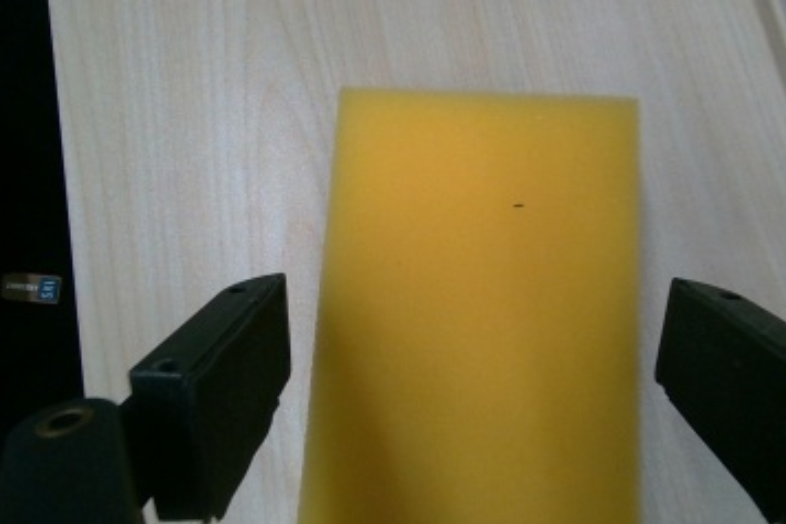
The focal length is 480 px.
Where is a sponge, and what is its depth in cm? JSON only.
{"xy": [478, 298], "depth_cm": 10.3}
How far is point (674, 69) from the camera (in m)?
0.144
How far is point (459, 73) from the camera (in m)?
0.147
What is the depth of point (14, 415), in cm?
22.9
